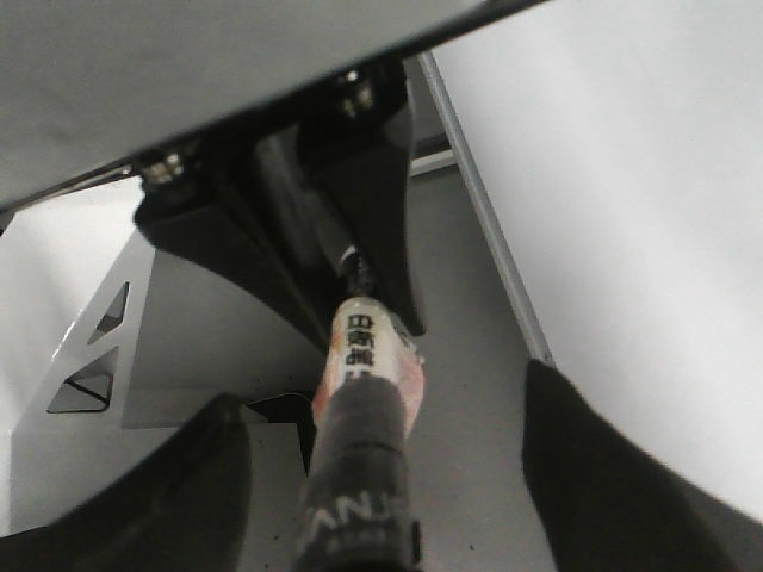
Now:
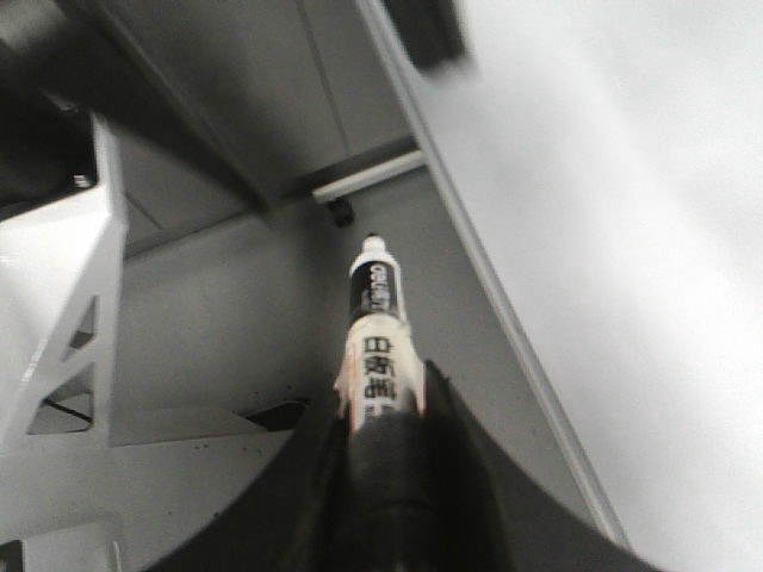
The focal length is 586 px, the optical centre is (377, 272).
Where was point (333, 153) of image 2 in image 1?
hidden
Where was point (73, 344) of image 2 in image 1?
[99, 328]
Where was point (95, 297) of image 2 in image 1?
[126, 283]
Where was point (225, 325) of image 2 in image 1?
[233, 310]
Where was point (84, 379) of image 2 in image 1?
[106, 362]
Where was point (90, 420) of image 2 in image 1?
[106, 401]
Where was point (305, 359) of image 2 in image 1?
[309, 351]
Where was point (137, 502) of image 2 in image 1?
hidden
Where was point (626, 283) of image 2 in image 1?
[664, 325]
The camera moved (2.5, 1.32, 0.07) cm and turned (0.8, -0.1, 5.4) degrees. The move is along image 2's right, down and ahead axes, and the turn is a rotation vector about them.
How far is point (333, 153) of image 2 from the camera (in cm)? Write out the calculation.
Same point in image 1: hidden, so can't triangulate
Depth by eye ~ 115.9 cm
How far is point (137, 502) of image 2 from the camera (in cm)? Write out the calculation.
Same point in image 1: hidden, so can't triangulate
Depth by eye ~ 55.1 cm
